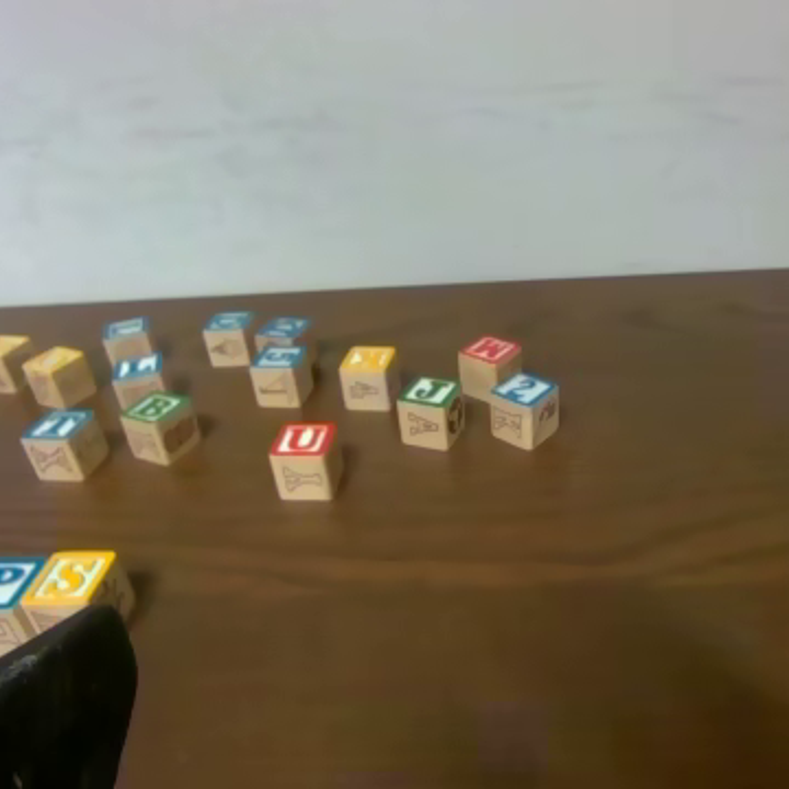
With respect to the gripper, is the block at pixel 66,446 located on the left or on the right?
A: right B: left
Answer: B
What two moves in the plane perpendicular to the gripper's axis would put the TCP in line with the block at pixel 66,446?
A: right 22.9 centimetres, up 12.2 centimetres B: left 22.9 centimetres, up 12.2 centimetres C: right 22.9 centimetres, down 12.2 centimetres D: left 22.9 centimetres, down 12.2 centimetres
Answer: D
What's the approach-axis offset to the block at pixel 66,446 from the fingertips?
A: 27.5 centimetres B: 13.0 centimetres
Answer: A
